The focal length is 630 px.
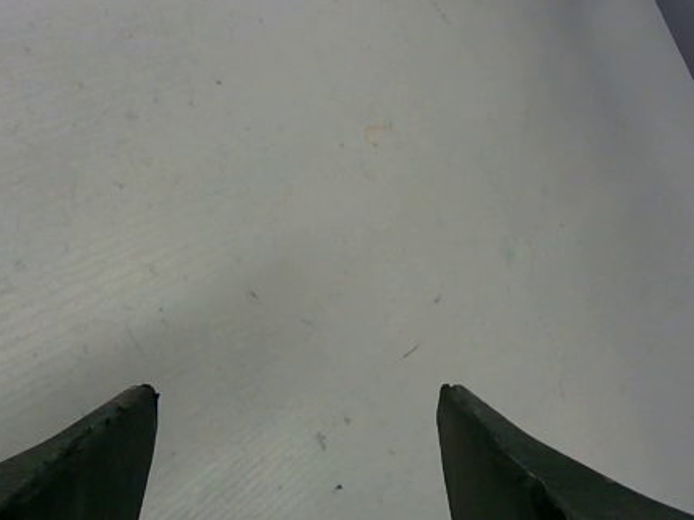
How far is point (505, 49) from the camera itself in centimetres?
39.3

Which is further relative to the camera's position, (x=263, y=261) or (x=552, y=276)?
(x=552, y=276)

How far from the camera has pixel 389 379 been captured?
282mm

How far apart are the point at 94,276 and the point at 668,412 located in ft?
1.158

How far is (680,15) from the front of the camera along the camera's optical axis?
1.826 feet

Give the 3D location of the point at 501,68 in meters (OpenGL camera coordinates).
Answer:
(0.093, 0.115, -0.386)

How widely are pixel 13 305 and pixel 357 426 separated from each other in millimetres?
141

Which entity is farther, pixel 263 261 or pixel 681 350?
pixel 681 350

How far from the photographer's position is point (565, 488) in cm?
8.7

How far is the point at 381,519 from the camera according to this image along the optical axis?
262mm

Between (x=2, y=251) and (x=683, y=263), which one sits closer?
(x=2, y=251)

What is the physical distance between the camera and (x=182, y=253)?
0.243 metres

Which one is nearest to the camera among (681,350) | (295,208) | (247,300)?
(247,300)

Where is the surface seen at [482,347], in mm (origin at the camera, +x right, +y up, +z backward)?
(68, -44, -319)

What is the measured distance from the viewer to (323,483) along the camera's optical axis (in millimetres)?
251

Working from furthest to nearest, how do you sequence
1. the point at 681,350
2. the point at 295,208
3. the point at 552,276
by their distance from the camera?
the point at 681,350 → the point at 552,276 → the point at 295,208

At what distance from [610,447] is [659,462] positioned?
0.048m

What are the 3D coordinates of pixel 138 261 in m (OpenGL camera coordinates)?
(-0.077, -0.001, -0.233)

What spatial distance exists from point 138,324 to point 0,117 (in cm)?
8.6

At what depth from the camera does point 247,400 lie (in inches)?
9.53

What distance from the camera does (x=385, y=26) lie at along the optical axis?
339 mm

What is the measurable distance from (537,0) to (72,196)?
337 mm

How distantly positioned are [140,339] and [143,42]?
12.1 cm
